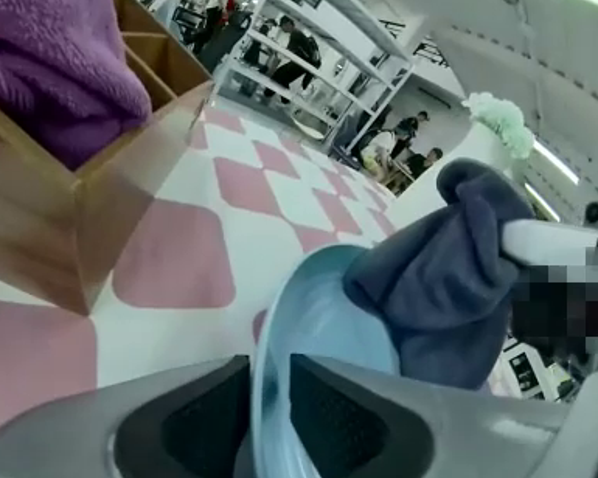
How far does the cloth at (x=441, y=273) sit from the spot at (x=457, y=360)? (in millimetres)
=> The distance is about 64 millimetres.
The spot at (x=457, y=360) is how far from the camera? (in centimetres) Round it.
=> The spot at (x=457, y=360) sits about 14 centimetres away.
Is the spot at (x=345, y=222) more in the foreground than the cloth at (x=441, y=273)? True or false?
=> False.
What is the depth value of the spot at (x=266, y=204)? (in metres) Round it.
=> It's roughly 0.22 metres from the lens.
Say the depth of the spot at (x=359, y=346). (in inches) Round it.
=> 6 inches, roughly.
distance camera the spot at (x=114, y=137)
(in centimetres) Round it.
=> Somewhere near 6 centimetres.
